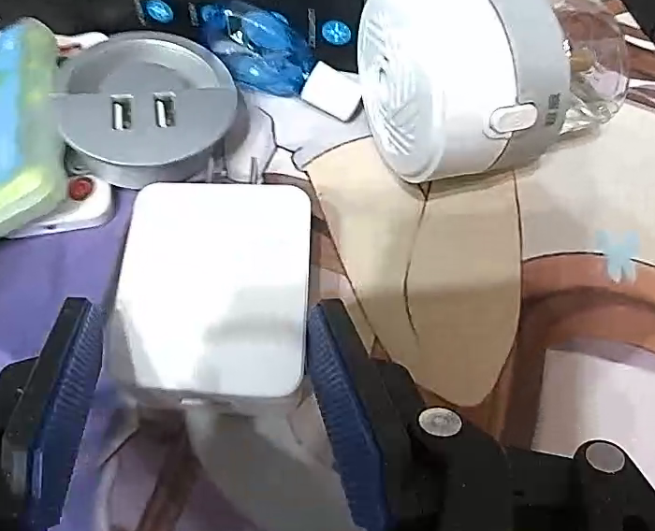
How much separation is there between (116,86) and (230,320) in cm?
8.5

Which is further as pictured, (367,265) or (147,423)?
(367,265)

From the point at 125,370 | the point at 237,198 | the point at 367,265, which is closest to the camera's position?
the point at 125,370

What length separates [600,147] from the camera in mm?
187

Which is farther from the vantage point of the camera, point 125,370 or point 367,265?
point 367,265

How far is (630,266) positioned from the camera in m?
0.166

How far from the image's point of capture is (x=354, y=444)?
89 mm

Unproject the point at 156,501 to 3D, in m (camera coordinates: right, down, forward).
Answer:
(-0.039, 0.060, 0.130)

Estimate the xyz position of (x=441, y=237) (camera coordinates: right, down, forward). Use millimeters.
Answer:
(34, -7, 168)

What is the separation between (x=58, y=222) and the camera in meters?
0.158

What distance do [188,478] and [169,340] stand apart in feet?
0.122

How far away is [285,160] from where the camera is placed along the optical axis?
179 millimetres

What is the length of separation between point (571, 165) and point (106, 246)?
0.505ft

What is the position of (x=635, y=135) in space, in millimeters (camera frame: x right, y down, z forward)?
(119, -43, 191)

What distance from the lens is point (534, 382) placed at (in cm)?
14.9

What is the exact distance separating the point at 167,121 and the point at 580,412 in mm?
145

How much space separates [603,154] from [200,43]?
152 millimetres

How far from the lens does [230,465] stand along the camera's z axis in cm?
13.6

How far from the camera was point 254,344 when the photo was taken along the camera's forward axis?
127 millimetres

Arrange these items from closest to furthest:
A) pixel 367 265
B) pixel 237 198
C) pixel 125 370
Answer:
pixel 125 370
pixel 237 198
pixel 367 265

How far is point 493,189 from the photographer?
17.7cm

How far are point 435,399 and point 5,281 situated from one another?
0.128m

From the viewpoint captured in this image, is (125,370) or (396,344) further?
(396,344)
